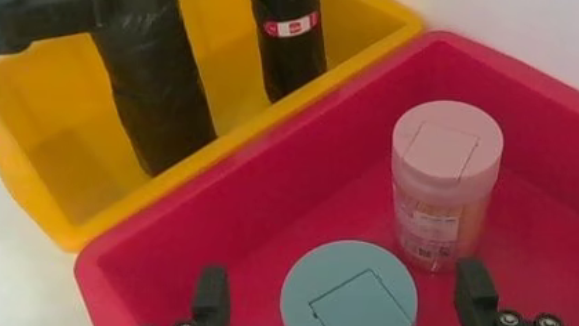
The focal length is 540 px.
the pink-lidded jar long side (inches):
3.4
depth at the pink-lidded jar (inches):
9.6
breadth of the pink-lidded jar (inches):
1.7
